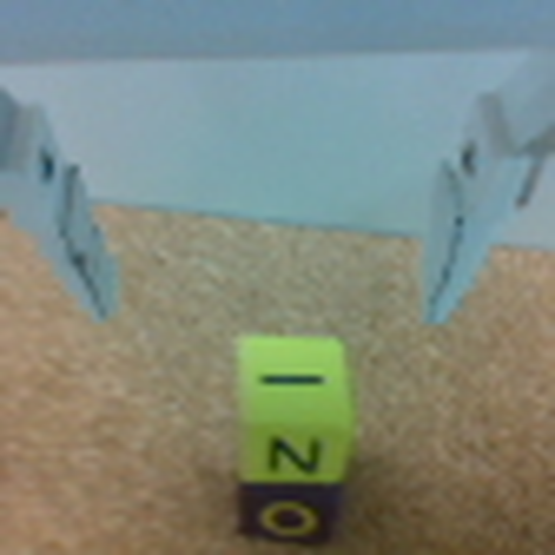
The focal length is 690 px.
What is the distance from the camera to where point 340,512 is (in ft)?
0.859

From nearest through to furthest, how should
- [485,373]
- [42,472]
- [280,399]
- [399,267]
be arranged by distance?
[280,399]
[42,472]
[485,373]
[399,267]

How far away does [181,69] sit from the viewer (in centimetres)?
32.3

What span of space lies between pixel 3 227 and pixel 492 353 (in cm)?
24.4

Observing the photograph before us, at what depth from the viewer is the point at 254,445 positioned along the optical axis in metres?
0.215

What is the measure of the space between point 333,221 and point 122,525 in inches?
7.39

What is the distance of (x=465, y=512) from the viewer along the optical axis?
0.266m

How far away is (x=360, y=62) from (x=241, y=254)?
10.9 cm

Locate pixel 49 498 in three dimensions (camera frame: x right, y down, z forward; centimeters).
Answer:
(-8.7, 8.2, 26.0)

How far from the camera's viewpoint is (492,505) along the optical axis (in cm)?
26.8

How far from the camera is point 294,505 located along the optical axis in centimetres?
23.7

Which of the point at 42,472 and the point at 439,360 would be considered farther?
the point at 439,360

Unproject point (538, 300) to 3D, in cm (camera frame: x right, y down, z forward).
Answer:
(12.6, 1.1, 34.6)

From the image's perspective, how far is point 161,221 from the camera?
0.364 meters

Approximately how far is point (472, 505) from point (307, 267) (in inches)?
5.44

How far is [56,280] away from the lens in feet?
1.081

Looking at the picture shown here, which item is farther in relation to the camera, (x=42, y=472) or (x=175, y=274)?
(x=175, y=274)

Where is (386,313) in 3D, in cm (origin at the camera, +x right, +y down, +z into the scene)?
(4.9, 1.7, 33.4)

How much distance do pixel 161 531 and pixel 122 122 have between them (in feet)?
0.635

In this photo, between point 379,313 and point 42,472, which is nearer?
point 42,472

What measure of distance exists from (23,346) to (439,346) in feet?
0.609

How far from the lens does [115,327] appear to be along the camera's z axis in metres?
0.315

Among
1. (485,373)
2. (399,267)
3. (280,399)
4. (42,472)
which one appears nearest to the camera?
(280,399)
